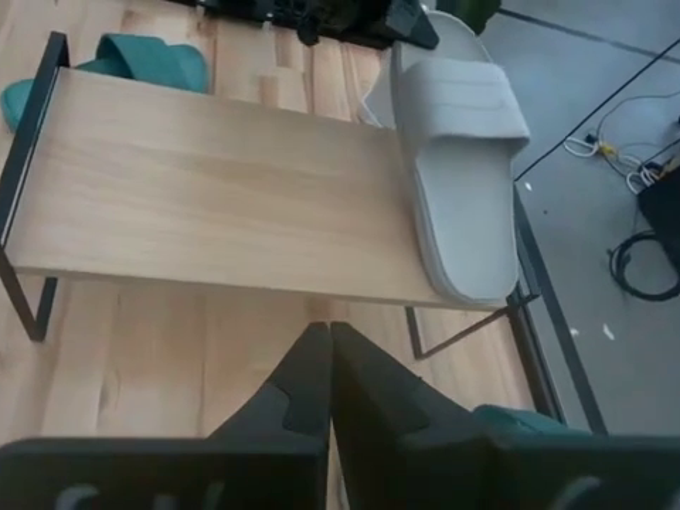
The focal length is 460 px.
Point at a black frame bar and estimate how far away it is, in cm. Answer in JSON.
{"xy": [4, 203], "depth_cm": 28.7}
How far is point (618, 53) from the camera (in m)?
3.121
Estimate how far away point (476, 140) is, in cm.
40.0
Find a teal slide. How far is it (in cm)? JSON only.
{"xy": [133, 57], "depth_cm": 54.4}
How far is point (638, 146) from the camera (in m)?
2.563
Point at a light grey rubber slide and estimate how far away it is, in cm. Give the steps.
Location: (445, 99)
Edges: (414, 47), (513, 288)
Size in the image = √((513 − 414)² + (288 − 47)²) = 261 px
Real size ≈ 22.6 cm
Distance = focal length × real size ÷ size in the image = 460 × 22.6 ÷ 261 = 39.8 cm
